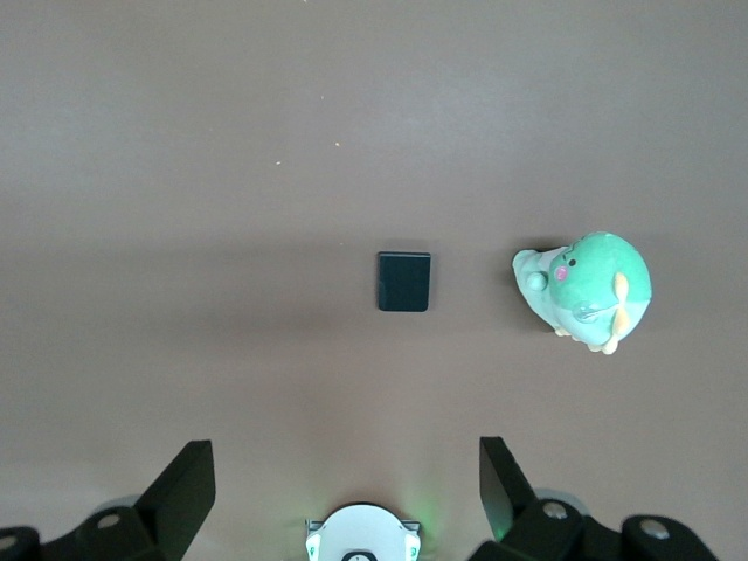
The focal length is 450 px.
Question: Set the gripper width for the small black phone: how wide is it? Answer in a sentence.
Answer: I'd put it at 73 millimetres.

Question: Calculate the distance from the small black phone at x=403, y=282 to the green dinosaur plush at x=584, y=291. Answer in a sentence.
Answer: The distance is about 243 millimetres.

